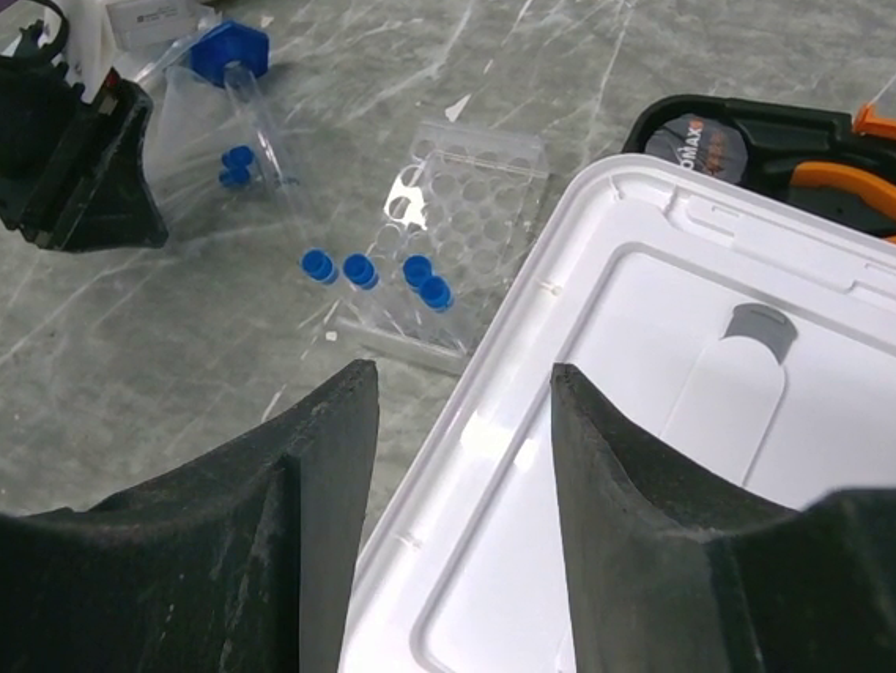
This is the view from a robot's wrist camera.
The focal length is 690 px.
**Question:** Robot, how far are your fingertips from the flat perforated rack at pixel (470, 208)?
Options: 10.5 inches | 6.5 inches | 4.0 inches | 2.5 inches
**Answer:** 10.5 inches

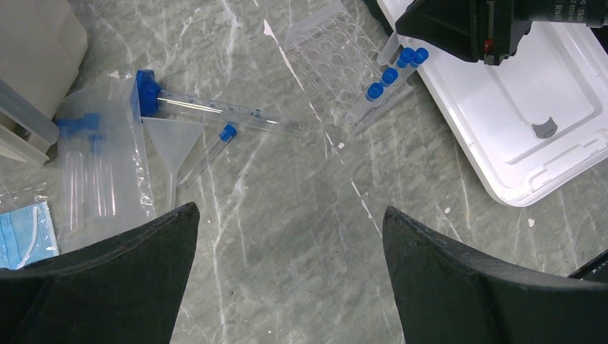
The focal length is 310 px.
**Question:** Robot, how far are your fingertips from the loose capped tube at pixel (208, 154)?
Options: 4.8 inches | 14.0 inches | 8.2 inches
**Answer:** 8.2 inches

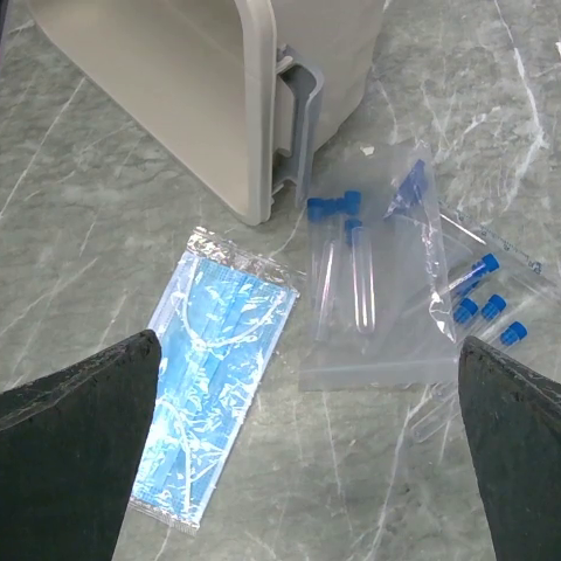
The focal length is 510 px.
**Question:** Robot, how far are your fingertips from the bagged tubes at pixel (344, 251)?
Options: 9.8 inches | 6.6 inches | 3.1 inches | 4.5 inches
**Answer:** 9.8 inches

